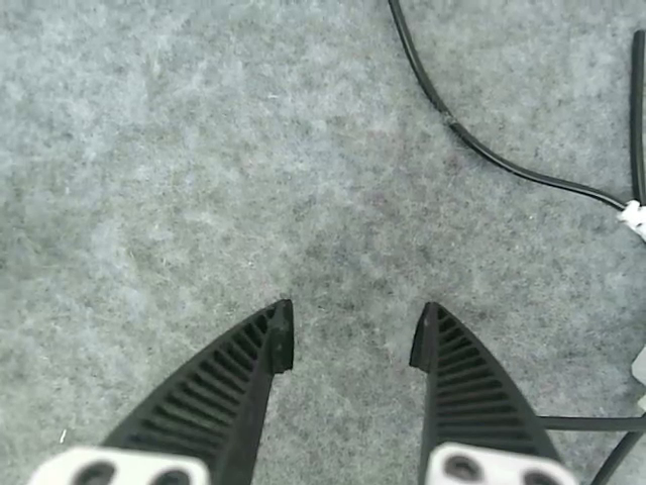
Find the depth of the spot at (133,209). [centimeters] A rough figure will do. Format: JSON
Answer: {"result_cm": 16}
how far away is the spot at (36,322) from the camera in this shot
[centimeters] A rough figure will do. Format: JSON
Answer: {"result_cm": 16}
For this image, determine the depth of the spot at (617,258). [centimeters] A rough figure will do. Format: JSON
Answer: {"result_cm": 16}
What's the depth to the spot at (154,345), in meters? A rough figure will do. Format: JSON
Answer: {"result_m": 0.15}
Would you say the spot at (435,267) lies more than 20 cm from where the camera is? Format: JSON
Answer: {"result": false}
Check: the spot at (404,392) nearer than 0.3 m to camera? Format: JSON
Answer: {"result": true}
